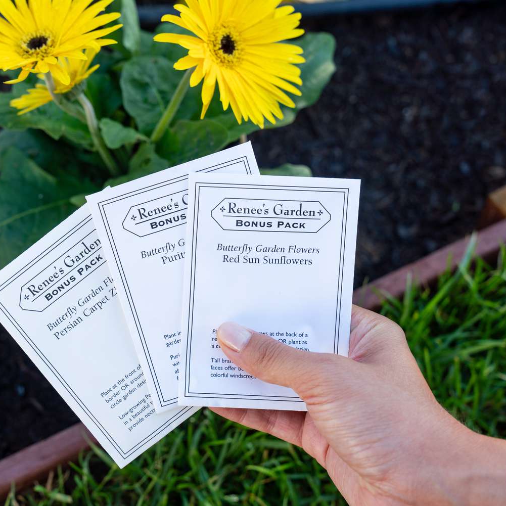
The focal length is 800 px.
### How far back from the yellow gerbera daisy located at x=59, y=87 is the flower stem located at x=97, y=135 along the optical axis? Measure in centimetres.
5.7 centimeters

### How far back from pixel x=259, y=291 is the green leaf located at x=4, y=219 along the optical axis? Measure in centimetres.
7.2 centimeters

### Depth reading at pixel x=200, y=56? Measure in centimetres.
33.1 centimeters

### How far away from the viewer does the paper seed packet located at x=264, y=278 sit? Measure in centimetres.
37.5 centimeters

